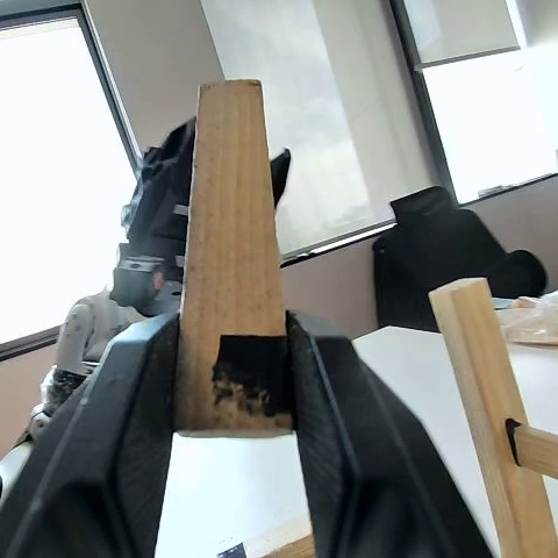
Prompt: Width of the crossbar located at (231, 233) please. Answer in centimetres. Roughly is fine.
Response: Around 3 centimetres, I'd say.

